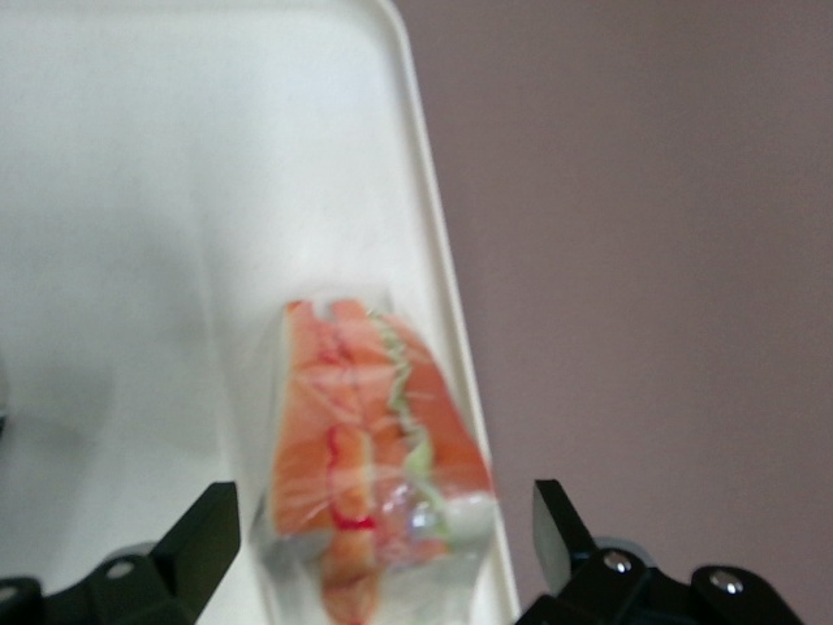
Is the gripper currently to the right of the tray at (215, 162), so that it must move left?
Yes
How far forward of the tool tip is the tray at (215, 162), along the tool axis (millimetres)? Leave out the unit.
49
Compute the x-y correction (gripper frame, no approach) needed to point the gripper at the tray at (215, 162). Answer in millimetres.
left: 69, up: 106
